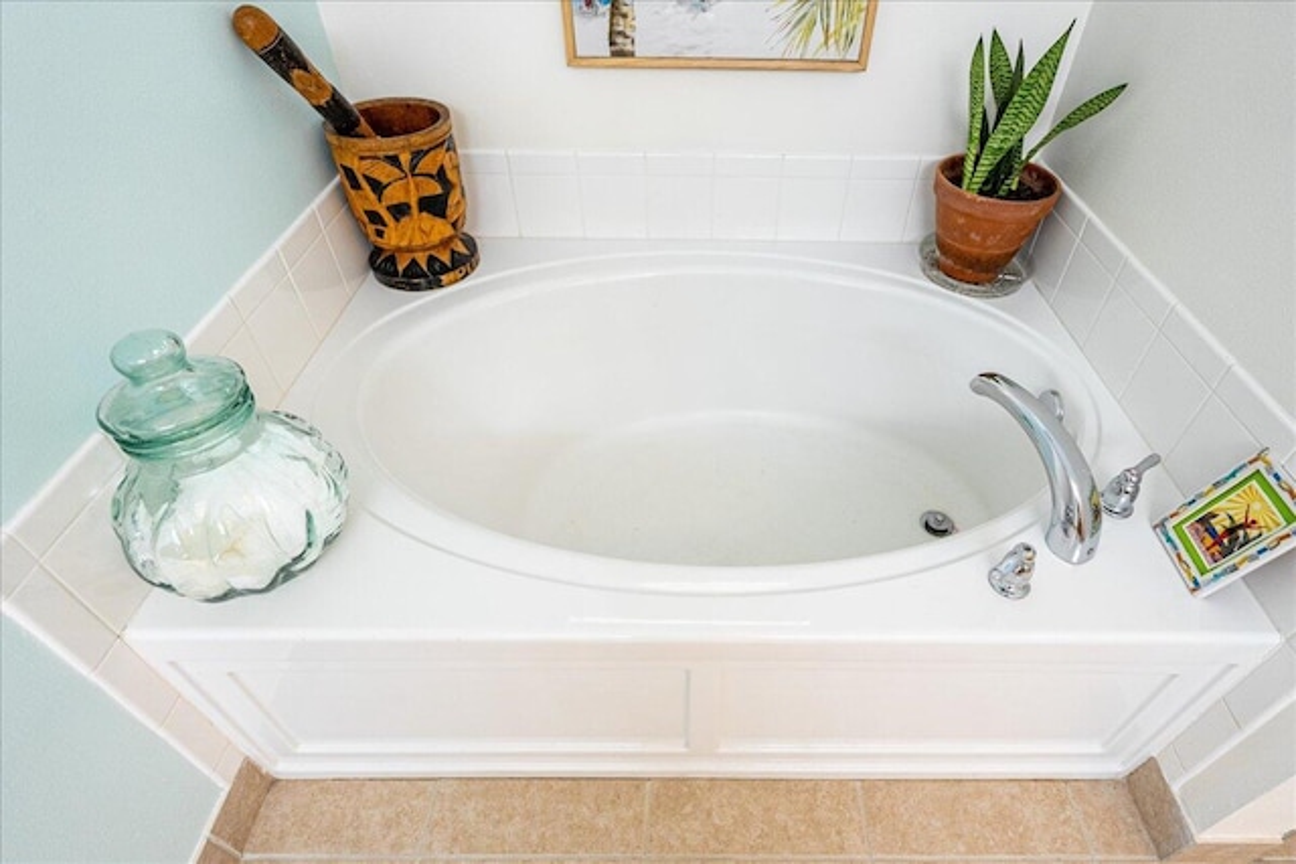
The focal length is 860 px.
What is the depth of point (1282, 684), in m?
0.944
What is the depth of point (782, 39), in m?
1.293
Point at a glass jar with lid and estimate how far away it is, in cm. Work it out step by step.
Position in the image: (213, 474)
Endpoints: (116, 344), (292, 577)
Apparent span = √((292 - 116)² + (577 - 344)²) = 292 px
Real span ≈ 30.3 cm
Distance = focal length × real span / apparent span = 860 × 30.3 / 292 = 89.2 cm
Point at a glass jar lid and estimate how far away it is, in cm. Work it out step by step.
Position in the image: (171, 395)
Endpoints: (108, 393), (254, 399)
Apparent span = √((254 - 108)² + (399 - 393)²) = 146 px
Real span ≈ 14.6 cm
Distance = focal length × real span / apparent span = 860 × 14.6 / 146 = 86.0 cm
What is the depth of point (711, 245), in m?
1.511
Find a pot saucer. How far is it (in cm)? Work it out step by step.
Position in the image: (966, 286)
Endpoints: (918, 257), (1019, 286)
Apparent span = √((1019 - 918)² + (286 - 257)²) = 105 px
Real span ≈ 17.1 cm
Distance = focal length × real span / apparent span = 860 × 17.1 / 105 = 140.1 cm
